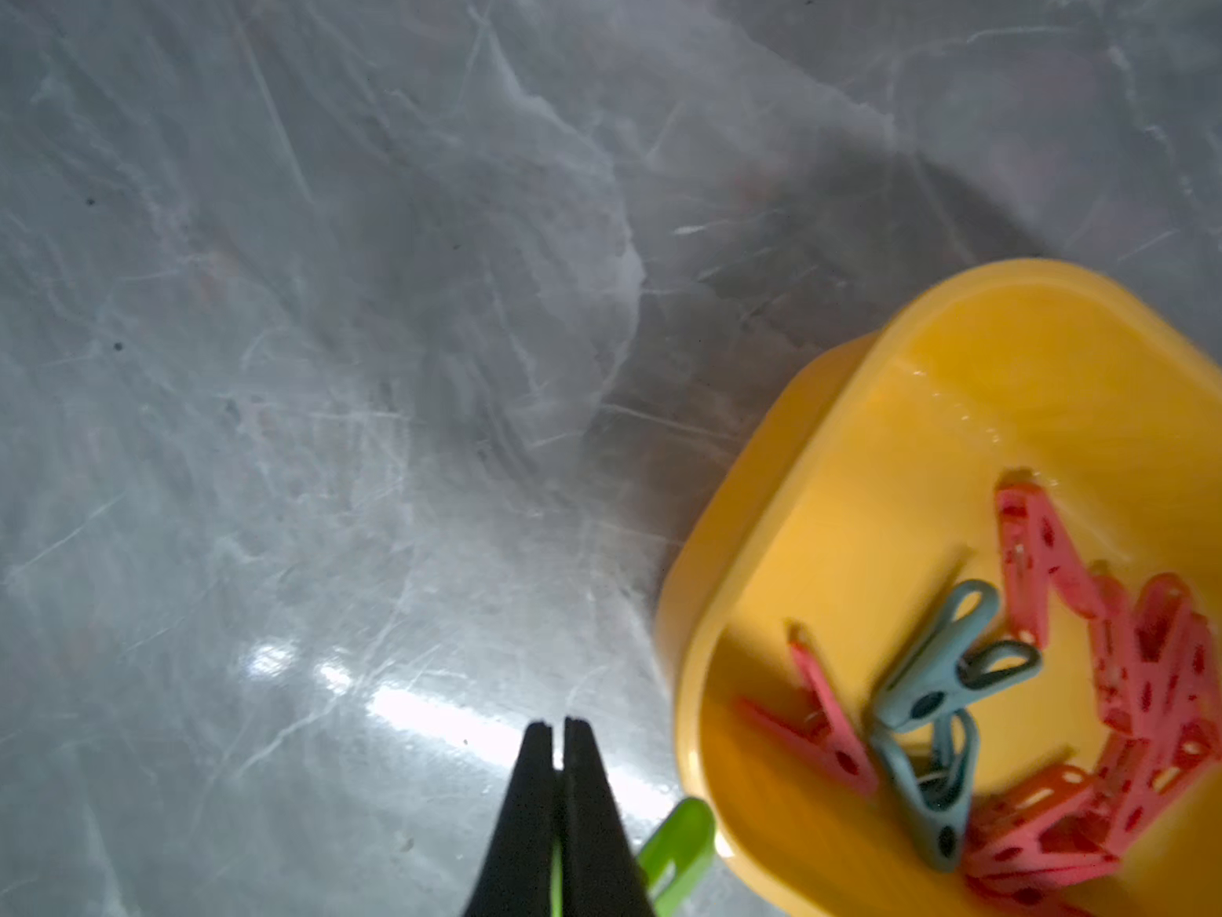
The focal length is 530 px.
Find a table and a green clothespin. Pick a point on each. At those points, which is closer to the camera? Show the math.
Table: at (245, 383), depth ≈ 17.5 cm
Green clothespin: at (675, 853), depth ≈ 9.4 cm
Depths: 9.4 < 17.5
Answer: green clothespin
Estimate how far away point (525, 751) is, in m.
0.084
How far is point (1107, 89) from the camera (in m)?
0.197
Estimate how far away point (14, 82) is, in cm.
16.4
